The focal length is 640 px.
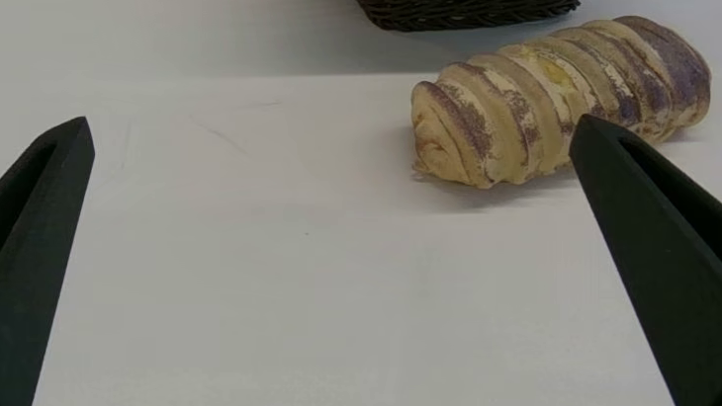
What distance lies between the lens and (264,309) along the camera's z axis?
0.24 m

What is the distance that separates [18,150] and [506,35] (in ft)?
0.93

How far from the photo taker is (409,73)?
0.36 meters

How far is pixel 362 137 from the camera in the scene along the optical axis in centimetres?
31.4

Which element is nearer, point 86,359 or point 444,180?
point 86,359

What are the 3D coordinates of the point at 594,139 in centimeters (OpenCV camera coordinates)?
(4.1, -1.2, 11.8)

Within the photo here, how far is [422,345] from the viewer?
0.23 metres

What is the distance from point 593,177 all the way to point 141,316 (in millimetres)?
174

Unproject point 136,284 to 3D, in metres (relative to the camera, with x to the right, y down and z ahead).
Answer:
(-0.088, 0.032, 0.243)

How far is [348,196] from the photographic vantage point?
28.5cm

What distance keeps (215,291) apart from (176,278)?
0.68 inches

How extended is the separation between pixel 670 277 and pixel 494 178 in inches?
7.23

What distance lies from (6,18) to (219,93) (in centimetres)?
16.9

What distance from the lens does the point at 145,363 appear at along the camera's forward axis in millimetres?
220

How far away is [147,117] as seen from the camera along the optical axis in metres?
0.32

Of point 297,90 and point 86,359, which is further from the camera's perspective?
point 297,90

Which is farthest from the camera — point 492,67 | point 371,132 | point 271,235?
point 371,132

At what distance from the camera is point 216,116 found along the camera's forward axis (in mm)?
321

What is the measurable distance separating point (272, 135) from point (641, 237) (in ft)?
0.75

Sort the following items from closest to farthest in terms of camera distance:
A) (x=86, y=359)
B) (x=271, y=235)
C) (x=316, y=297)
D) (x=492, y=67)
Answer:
(x=86, y=359), (x=316, y=297), (x=271, y=235), (x=492, y=67)

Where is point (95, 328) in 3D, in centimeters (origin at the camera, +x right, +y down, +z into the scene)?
(-9.8, 4.6, 22.8)

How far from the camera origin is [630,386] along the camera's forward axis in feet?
0.75

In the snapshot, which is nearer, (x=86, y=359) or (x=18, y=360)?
(x=18, y=360)
